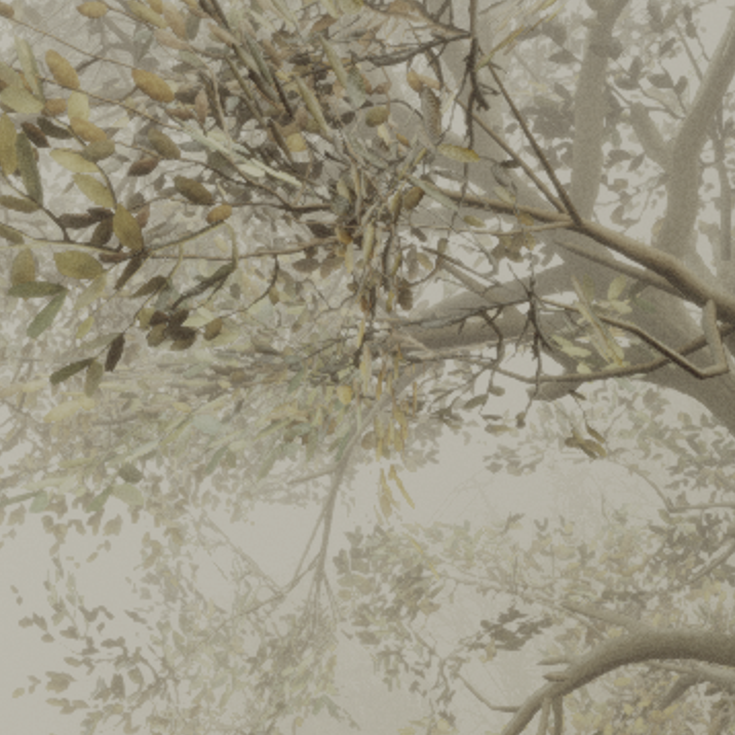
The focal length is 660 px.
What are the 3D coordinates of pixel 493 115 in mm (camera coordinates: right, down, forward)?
(1193, -2498, 6686)

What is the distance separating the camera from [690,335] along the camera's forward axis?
5661 mm

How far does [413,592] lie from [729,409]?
12.3ft

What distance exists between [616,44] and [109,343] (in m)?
5.22

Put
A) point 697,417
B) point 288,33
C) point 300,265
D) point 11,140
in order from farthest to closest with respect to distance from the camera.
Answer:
1. point 697,417
2. point 300,265
3. point 288,33
4. point 11,140

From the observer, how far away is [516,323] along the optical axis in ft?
16.5

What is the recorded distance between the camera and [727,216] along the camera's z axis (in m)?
6.69

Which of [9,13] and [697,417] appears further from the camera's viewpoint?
[697,417]

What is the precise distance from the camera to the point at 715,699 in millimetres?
25982

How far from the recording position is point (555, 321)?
6.25 meters

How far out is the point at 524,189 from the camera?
624 centimetres

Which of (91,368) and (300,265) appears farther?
(300,265)

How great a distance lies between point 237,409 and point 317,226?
186cm

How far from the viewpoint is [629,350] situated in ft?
17.3

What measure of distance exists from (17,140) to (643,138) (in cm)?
536

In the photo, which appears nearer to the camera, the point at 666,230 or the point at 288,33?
the point at 288,33

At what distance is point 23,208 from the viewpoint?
2212 mm

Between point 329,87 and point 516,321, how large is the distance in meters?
2.67

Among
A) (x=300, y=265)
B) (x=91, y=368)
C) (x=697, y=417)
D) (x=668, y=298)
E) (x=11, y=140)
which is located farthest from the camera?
(x=697, y=417)

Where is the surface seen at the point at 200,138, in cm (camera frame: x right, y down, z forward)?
(-62, -83, 233)

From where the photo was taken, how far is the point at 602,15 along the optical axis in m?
5.64

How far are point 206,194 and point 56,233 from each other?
22.2 ft
